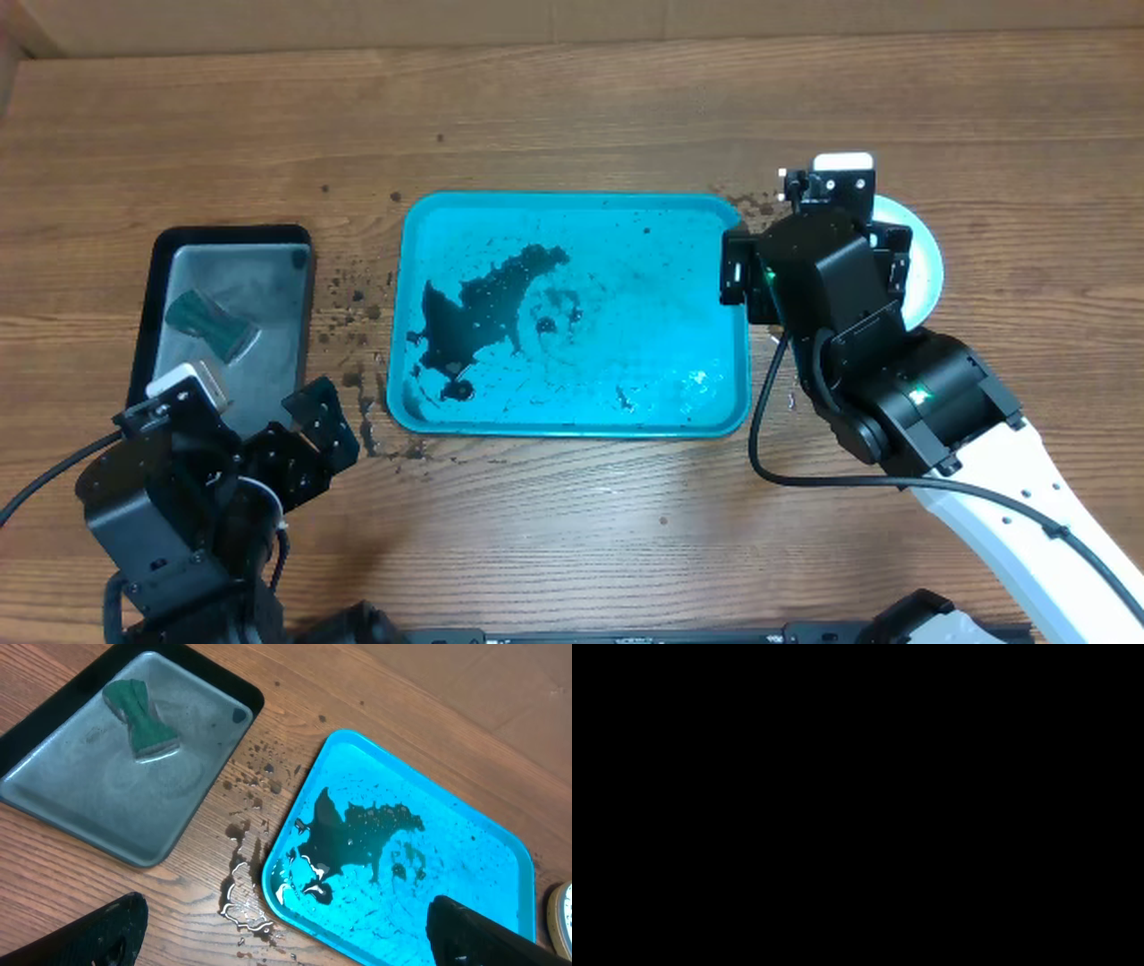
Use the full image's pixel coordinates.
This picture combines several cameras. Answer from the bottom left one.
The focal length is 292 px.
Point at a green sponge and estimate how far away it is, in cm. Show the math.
Location: (139, 719)
Opposite edges: (120, 680), (162, 755)
Size in the image = √((162 − 120)² + (755 − 680)²) = 86 px
True size ≈ 10.9 cm
Depth = focal length × true size / size in the image = 292 × 10.9 / 86 = 37.0 cm
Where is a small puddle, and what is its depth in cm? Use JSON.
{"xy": [246, 899], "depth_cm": 32.6}
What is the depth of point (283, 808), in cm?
38.4
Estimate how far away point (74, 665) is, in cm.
35.9
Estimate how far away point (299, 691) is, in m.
0.47
